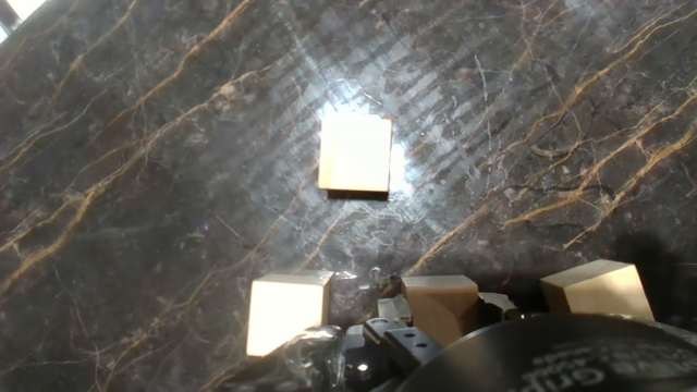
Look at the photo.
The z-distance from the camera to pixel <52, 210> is 238 millimeters.
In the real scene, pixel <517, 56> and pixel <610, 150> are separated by 61 millimeters, point to point.
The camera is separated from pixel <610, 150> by 227 millimeters.
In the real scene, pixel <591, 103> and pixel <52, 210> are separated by 259 millimeters, point to point.
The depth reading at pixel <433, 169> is 231 millimeters.
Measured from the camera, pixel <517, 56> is 230 millimeters away.
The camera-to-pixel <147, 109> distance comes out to 238 millimeters.
